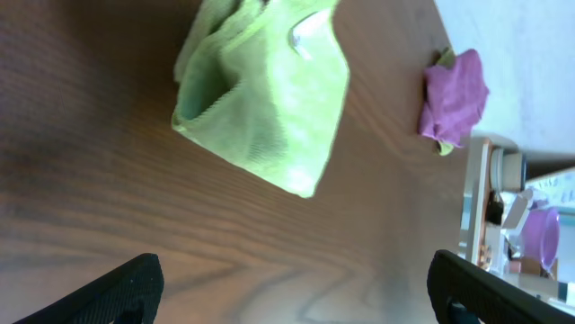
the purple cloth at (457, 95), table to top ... 73 millimeters.
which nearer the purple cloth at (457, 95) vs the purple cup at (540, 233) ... The purple cloth.
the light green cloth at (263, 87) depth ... 178 millimeters.
